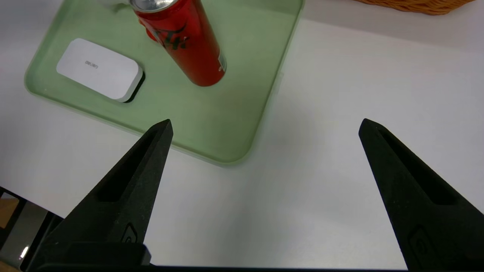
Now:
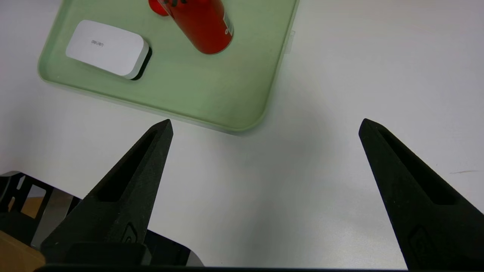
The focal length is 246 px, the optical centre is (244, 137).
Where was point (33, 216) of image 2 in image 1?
[3, 225]
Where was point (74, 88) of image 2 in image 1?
[63, 105]
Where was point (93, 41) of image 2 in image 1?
[87, 62]
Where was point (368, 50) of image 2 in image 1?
[348, 99]
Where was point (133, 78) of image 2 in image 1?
[125, 101]
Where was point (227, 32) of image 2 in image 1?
[220, 69]
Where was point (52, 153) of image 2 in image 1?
[34, 168]
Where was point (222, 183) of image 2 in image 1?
[206, 212]
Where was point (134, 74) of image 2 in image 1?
[126, 98]
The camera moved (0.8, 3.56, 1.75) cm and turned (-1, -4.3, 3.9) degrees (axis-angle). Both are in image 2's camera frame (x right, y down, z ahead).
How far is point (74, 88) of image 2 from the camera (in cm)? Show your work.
Match in image 1: (63, 105)
Lens distortion: small
Corrected for the turn = (63, 105) rotated by (1, 4.3, -3.9) degrees = (88, 114)
Disparity in y = 114 - 88 = 26 px
Pixels from centre = 114 - 137 = -23 px
Depth = (focal length * move down - pixels from centre * move ahead) / disparity = (246 * 3.56 - (-23) * 1.75) / 26 = (875.76 - (-40.25)) / 26 = 916.01 / 26 = 35.2 cm
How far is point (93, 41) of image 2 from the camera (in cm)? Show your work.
Match in image 1: (87, 62)
Lens distortion: small
Corrected for the turn = (87, 62) rotated by (1, 4.3, -3.9) degrees = (107, 71)
Disparity in y = 71 - 41 = 30 px
Pixels from centre = 71 - 137 = -66 px
Depth = (focal length * move down - pixels from centre * move ahead) / disparity = (246 * 3.56 - (-66) * 1.75) / 30 = (875.76 - (-115.5)) / 30 = 991.26 / 30 = 33.0 cm
